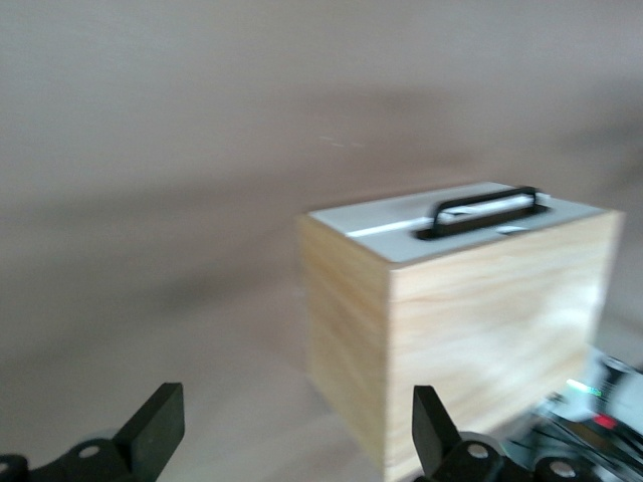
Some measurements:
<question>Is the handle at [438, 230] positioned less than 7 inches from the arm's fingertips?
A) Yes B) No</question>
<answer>B) No</answer>
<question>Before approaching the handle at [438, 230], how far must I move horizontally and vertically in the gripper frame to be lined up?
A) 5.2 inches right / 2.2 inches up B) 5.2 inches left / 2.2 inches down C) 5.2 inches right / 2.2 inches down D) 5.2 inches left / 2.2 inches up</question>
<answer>A) 5.2 inches right / 2.2 inches up</answer>
